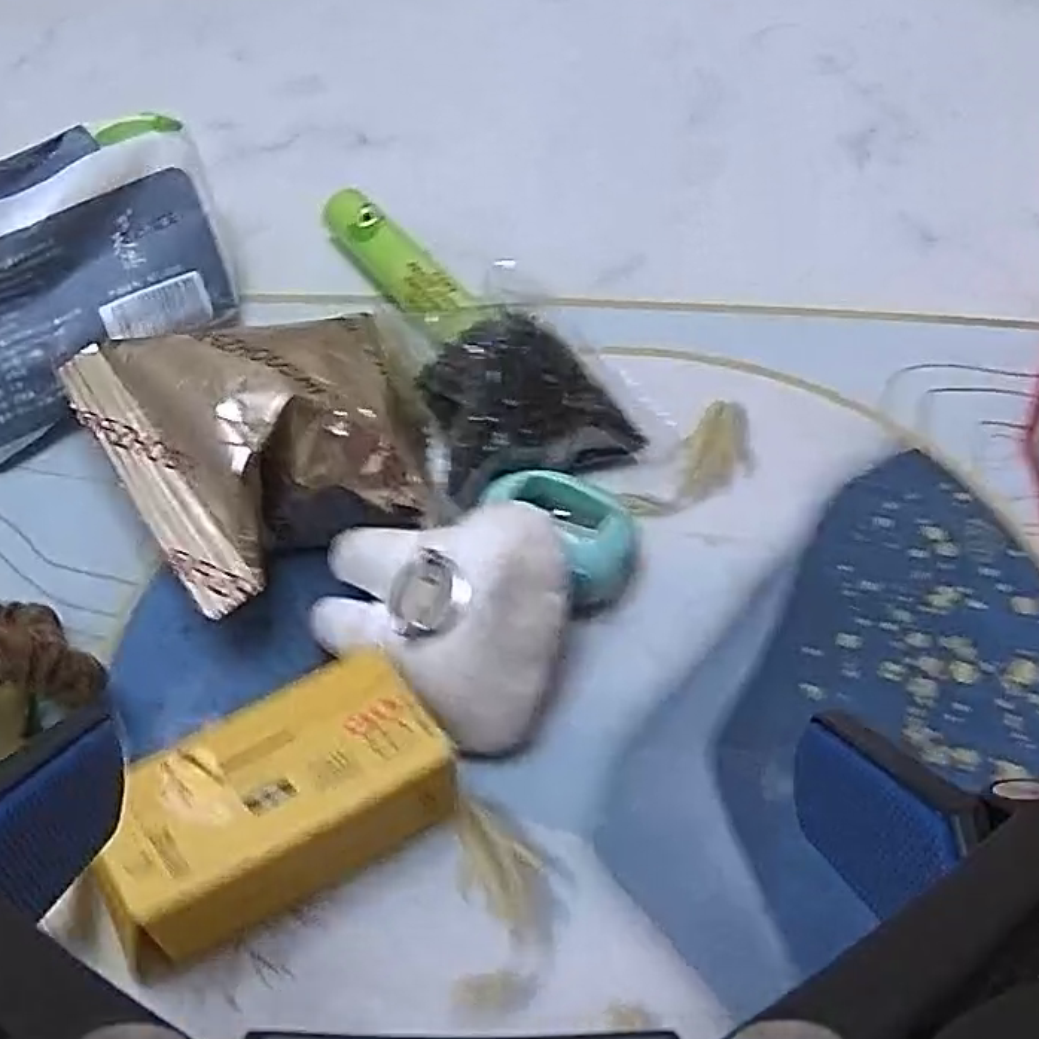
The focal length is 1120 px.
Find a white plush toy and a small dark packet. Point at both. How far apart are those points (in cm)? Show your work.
White plush toy: pixel (487, 619), depth ≈ 23.0 cm
Small dark packet: pixel (524, 390), depth ≈ 28.1 cm
Difference across the image ≈ 5.2 cm
Depth difference = 28.1 − 23.0 = 5.1 cm
Straight-line distance = √(difference across the image² + depth difference²) = √(5.2² + 5.1²) = 7.3 cm
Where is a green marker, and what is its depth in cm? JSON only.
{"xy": [399, 253], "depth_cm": 33.2}
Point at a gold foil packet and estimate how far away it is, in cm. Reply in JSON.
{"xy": [250, 435], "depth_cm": 24.9}
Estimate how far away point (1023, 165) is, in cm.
37.8
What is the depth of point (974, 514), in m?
0.276
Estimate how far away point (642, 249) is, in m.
0.354
